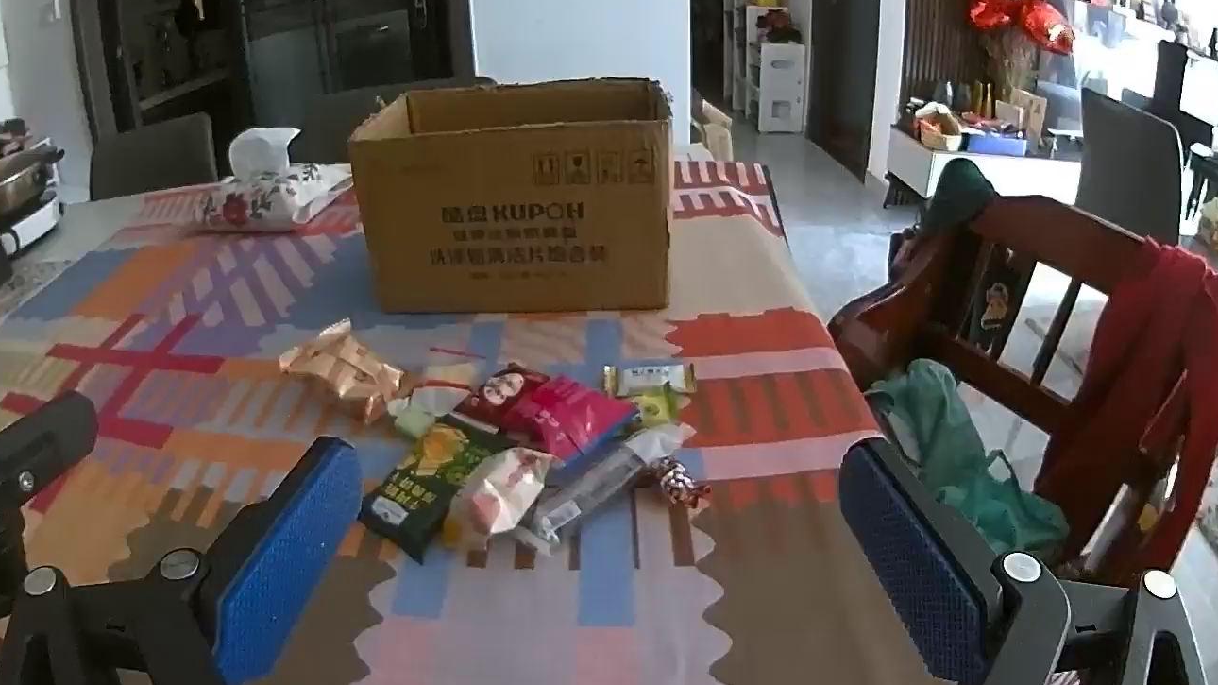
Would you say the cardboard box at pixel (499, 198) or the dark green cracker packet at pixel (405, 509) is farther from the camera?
The cardboard box

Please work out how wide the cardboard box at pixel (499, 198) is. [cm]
Roughly 22.5 centimeters

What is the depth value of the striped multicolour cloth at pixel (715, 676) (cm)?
Roughly 19.2 centimeters

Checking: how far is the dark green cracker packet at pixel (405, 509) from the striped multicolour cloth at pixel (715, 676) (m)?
Roughly 0.166 meters

